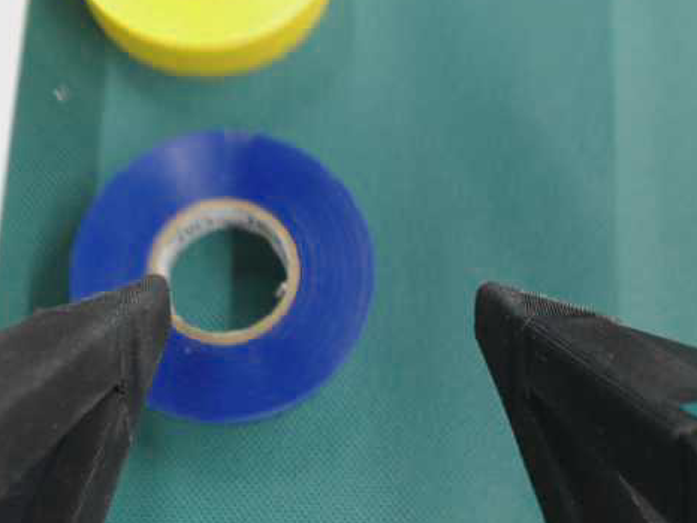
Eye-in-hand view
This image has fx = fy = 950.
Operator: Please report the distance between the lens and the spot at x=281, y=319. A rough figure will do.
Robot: 23 cm
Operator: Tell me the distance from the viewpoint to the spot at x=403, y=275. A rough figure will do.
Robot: 25 cm
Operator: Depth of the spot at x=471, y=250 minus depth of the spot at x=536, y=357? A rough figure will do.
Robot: 13 cm
